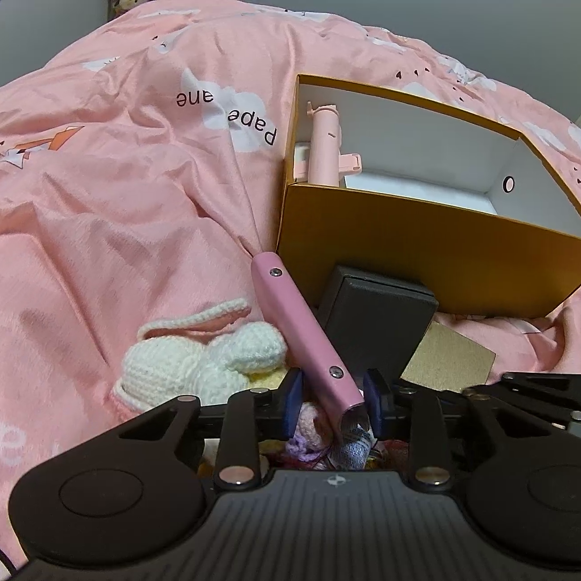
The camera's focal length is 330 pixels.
Planning a pinch grasp on the pink selfie stick at x=283, y=305: how wide is it?
-> 1.8 cm.
Report the depth value at the pink selfie stick at x=283, y=305.
(A) 15.6 cm
(B) 31.3 cm
-> A
